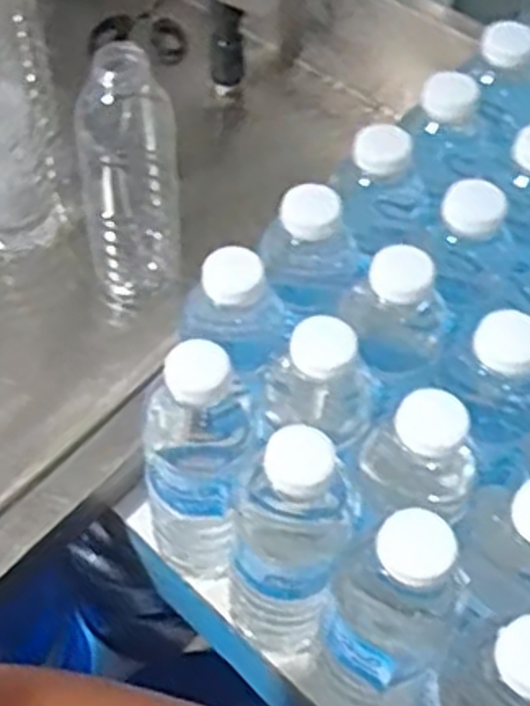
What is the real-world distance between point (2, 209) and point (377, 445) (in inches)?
13.71

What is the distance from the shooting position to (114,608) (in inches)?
45.41

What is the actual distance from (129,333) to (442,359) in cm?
23.7

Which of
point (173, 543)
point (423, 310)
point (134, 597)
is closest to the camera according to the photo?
point (423, 310)

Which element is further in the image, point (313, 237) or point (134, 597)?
point (134, 597)

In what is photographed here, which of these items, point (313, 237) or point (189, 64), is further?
point (189, 64)

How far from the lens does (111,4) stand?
0.834 metres

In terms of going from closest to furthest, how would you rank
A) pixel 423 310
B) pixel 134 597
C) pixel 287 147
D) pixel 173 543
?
1. pixel 423 310
2. pixel 173 543
3. pixel 287 147
4. pixel 134 597

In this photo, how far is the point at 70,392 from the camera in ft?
2.123

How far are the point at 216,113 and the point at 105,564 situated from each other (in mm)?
580

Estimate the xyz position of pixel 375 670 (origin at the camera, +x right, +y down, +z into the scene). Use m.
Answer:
(0.051, 0.149, 0.465)

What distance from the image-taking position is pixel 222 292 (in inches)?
19.58

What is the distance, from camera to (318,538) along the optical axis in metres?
0.480

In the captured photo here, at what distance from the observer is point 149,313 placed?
0.670 metres

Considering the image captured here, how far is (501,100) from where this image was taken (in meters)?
0.605

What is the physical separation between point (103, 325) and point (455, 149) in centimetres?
27.1

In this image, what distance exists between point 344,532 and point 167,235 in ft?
0.916

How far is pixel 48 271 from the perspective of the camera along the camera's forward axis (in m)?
0.707

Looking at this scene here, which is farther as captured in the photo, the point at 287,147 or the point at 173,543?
the point at 287,147

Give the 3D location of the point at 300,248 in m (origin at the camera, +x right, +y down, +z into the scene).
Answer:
(0.019, -0.058, 0.530)

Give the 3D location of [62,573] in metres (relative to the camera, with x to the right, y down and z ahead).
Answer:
(-0.241, 0.262, 1.121)

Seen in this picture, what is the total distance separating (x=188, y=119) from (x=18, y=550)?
0.404 meters

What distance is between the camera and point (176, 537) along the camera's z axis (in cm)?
59.5
